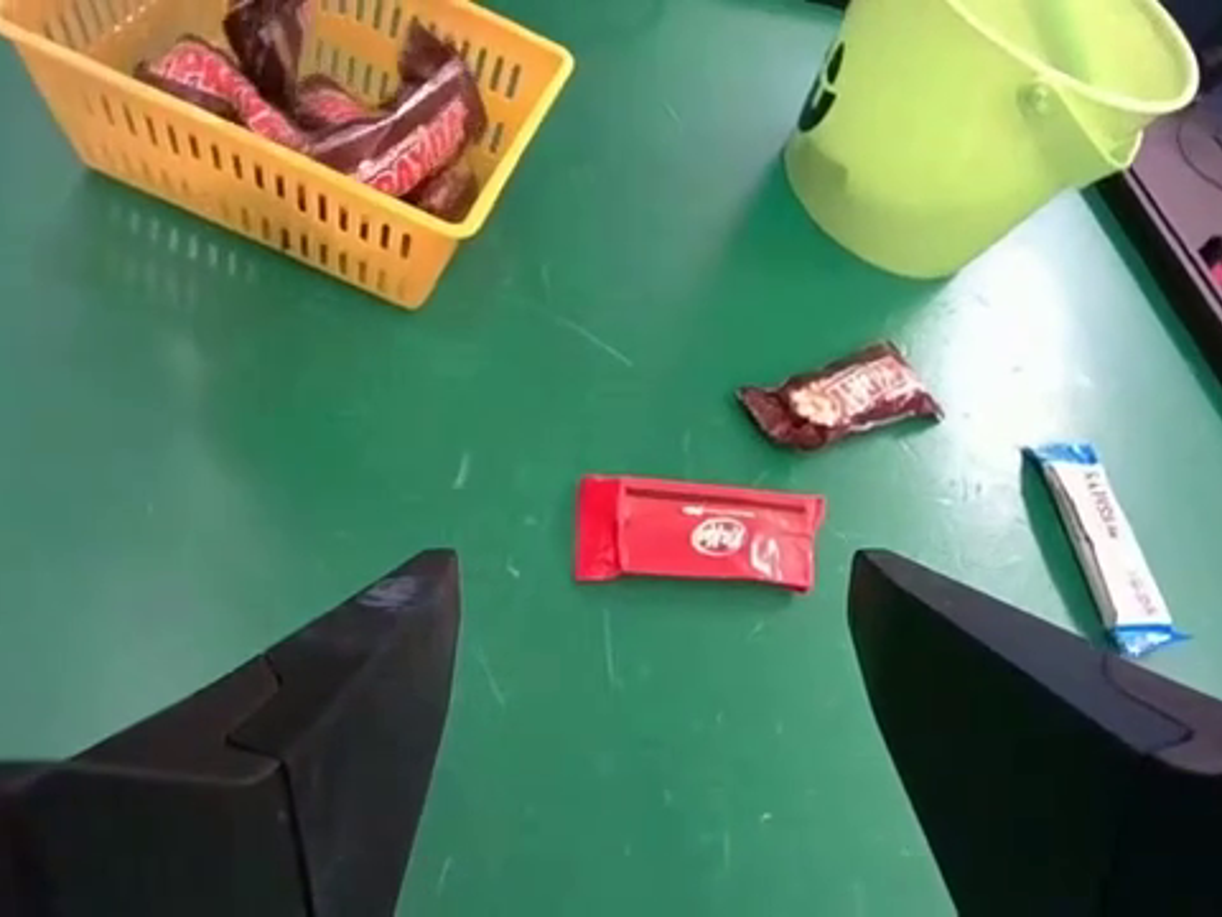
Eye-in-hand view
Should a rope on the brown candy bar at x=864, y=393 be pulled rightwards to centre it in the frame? No.
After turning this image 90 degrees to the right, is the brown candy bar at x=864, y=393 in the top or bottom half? Bottom.
